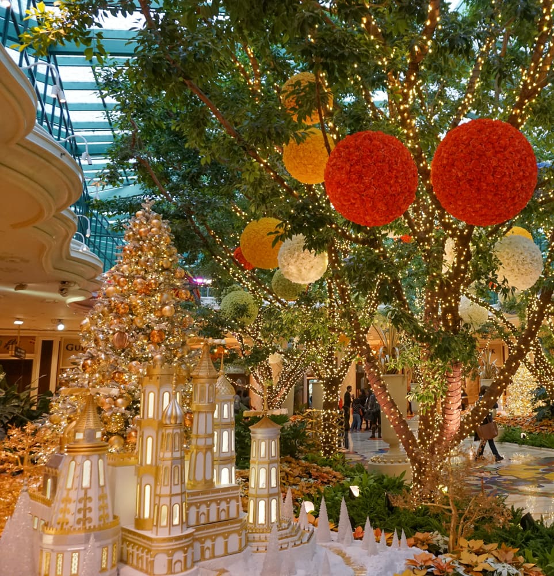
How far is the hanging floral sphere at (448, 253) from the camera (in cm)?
529.7
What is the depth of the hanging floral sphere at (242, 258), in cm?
671.5
